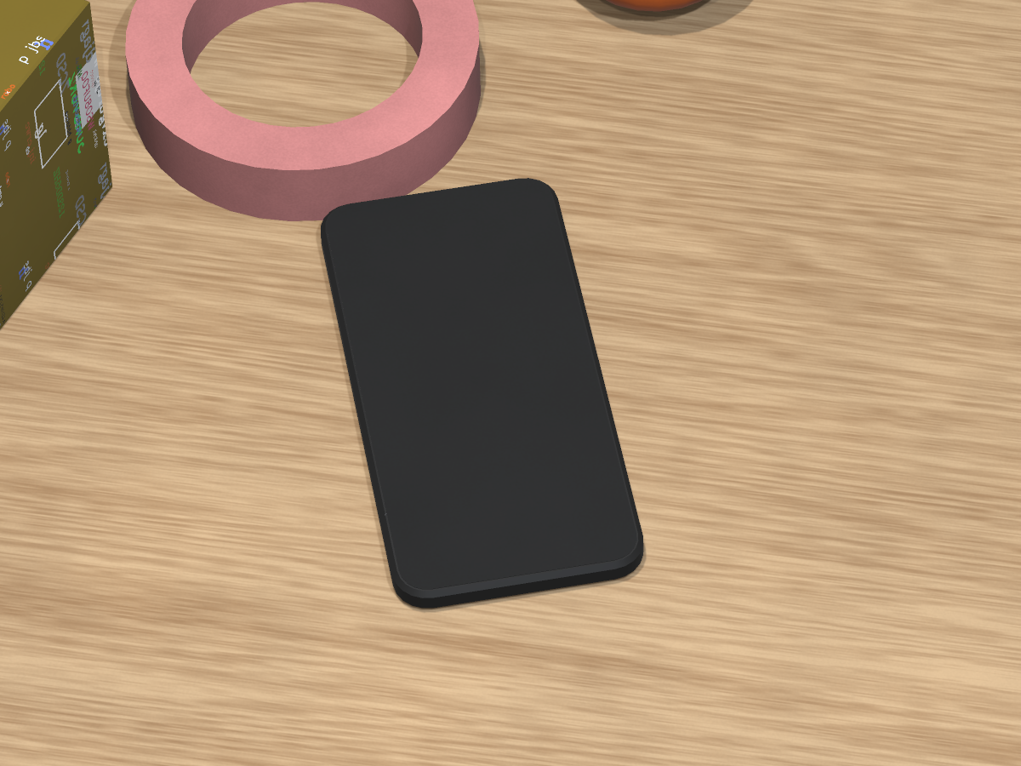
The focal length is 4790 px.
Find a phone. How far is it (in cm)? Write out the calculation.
Pixel: (479, 394)
Edges: (357, 417), (600, 366)
Apparent size = sqrt((600 - 357)^2 + (417 - 366)^2) = 248 px
Physical size: about 7.5 cm
Distance from the camera = focal length * physical size / apparent size = 4790 * 7.5 / 248 = 144.9 cm
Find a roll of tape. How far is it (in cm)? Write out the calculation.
Pixel: (301, 156)
Edges: (133, 110), (476, 110)
Apparent size = 476 - 133 = 343 px
Physical size: about 10.8 cm
Distance from the camera = focal length * physical size / apparent size = 4790 * 10.8 / 343 = 150.8 cm
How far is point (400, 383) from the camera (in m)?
1.44
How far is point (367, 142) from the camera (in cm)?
148.1
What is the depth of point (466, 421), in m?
1.43
